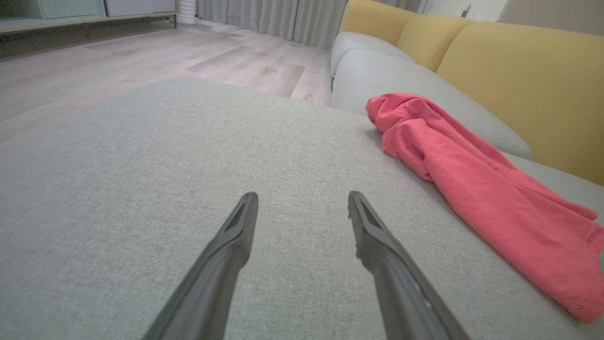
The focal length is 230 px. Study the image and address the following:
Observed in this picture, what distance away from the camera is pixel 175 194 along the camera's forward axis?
0.20m

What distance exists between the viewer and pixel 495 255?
21.6 centimetres

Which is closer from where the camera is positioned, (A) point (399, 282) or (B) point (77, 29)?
(A) point (399, 282)

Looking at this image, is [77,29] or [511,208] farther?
[77,29]

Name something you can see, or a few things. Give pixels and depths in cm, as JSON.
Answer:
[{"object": "garment", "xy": [471, 189], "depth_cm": 24.5}]

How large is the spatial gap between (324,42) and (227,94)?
3.50 meters

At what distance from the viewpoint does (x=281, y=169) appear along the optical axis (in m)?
0.25

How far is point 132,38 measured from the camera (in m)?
1.83

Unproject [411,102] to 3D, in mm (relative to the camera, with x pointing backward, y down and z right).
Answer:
(-311, -108, 149)

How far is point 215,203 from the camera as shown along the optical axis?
202mm

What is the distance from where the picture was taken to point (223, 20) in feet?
10.79

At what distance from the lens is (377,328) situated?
0.15m

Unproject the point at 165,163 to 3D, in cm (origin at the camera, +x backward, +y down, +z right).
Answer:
(-22.9, -1.8, -13.7)

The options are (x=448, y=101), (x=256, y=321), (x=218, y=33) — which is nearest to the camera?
(x=256, y=321)

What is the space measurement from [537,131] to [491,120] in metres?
0.14

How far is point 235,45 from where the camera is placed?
234.8 cm

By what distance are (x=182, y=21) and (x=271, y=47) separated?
3.628 ft

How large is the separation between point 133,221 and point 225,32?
3300 millimetres
